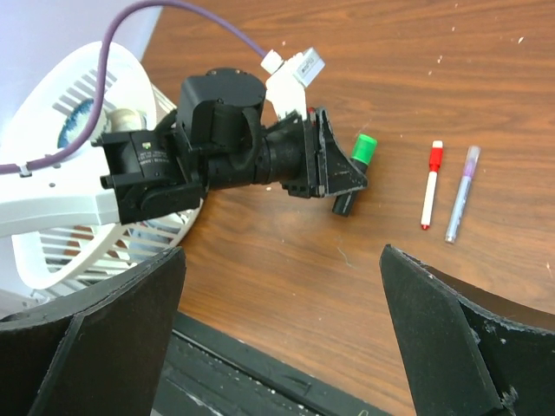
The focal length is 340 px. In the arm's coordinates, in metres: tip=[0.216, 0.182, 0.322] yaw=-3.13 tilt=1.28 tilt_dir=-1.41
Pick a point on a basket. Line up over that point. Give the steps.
Basket: pixel (83, 255)
Going straight down, the gripper lands at: (400, 309)
Error right in the image ≈ -0.362 m
Error up in the image ≈ 0.070 m
Image right, in the arm's axes = (cos(yaw), sin(yaw)) = (cos(-3.13), sin(-3.13)) = (-1.000, -0.012)
Image up, in the arm's axes = (-sin(yaw), cos(yaw)) = (0.012, -1.000)
Move = error right × image right + error up × image up = -0.362 × (-1.000, -0.012) + 0.070 × (0.012, -1.000) = (0.363, -0.066) m
New position = tip + move = (0.216, 0.182) + (0.363, -0.066) = (0.579, 0.116) m
Distance to move = √(0.363² + (-0.066)²) = 0.369 m
Lined up to begin with (within 0.02 m)? 0.369 ≥ 0.02, so no
